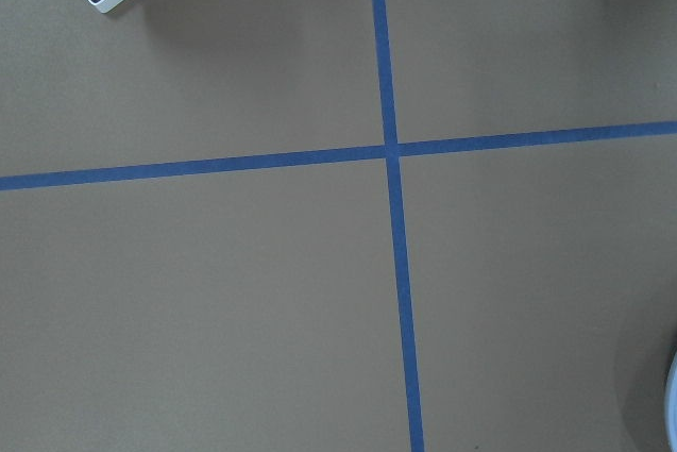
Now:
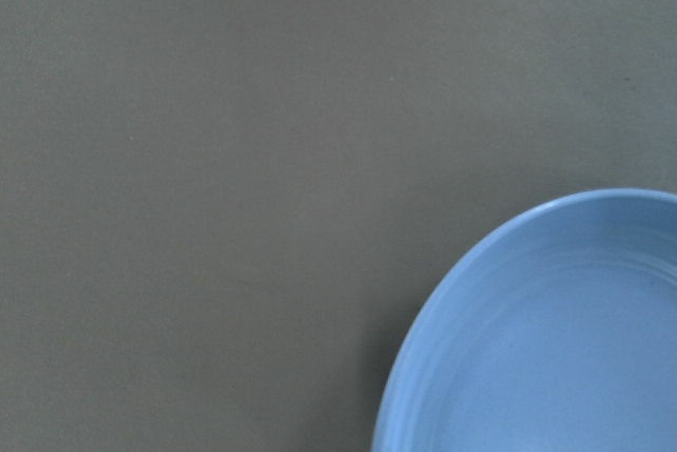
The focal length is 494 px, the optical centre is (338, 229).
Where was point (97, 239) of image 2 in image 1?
[531, 325]
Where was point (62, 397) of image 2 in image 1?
[528, 400]
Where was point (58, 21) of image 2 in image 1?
[492, 218]
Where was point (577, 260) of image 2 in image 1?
out of view
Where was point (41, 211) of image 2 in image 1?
[503, 316]
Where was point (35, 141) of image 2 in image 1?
[494, 282]
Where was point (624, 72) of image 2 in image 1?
out of view
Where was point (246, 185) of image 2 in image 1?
[596, 287]
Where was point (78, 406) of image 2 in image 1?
[536, 403]
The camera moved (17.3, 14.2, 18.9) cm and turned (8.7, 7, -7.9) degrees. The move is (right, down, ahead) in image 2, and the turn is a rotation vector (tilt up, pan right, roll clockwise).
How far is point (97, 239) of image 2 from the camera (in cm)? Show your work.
In image 1: (531, 325)
Lens distortion: small
Without the rotation = (531, 325) rotated by (-8.7, -7, 7.9) degrees = (451, 423)
Parallax in x = 451 − 97 = 354 px
Pixels from centre = 451 − 338 = 113 px
Depth = (focal length × move right − pixels from centre × move ahead) ÷ parallax = (494 × 17.3 − 113 × 18.9) ÷ 354 = (8546.2 − 2135.7) ÷ 354 = 6410.5 ÷ 354 = 18.1 cm
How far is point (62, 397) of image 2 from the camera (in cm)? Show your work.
In image 1: (528, 400)
Lens distortion: small
Without the rotation = (528, 400) rotated by (-8.7, -7, 7.9) degrees = (441, 503)
Parallax in x = 441 − 62 = 379 px
Pixels from centre = 441 − 338 = 103 px
Depth = (focal length × move right − pixels from centre × move ahead) ÷ parallax = (494 × 17.3 − 103 × 18.9) ÷ 379 = (8546.2 − 1946.7) ÷ 379 = 6599.5 ÷ 379 = 17.4 cm
